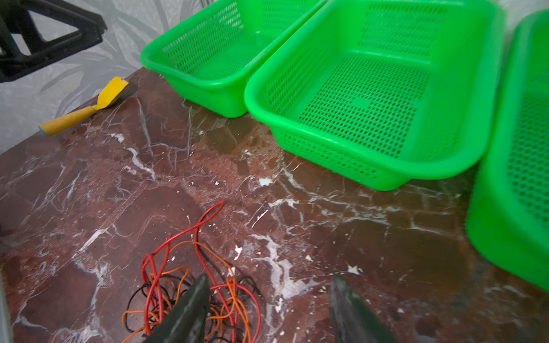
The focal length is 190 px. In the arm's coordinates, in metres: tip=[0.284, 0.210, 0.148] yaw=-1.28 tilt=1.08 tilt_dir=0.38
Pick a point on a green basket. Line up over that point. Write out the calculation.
Green basket: pixel (370, 95)
Going straight down, the gripper lands at: (287, 301)
Offset right in the image ≈ 0.174 m
Offset up in the image ≈ 0.299 m
Image right, in the arm's axes = (cos(yaw), sin(yaw)) = (cos(-1.28), sin(-1.28)) = (0.287, -0.958)
Image up, in the arm's axes = (-sin(yaw), cos(yaw)) = (0.958, 0.287)
Move = offset right × image right + offset up × image up = 0.174 × (0.287, -0.958) + 0.299 × (0.958, 0.287) = (0.336, -0.081) m
Goal = tip + move = (0.284, 0.210) + (0.336, -0.081) = (0.620, 0.129) m
Length of the move = √(0.336² + (-0.081)²) = 0.346 m
Lined up before the move (within 0.02 m)? 0.346 ≥ 0.02, so no
